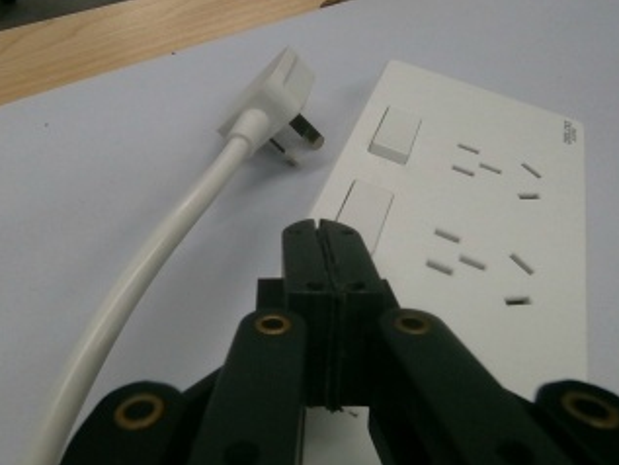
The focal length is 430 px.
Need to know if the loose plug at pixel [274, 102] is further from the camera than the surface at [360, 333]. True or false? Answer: true
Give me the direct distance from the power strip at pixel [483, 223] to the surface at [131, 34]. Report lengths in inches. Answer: about 9.0in
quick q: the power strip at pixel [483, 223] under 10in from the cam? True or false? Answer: true
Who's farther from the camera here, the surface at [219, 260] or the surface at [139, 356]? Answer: the surface at [219, 260]
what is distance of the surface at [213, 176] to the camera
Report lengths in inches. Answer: about 4.7in
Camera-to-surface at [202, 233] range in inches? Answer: about 5.9in
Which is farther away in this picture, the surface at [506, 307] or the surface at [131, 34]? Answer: the surface at [131, 34]
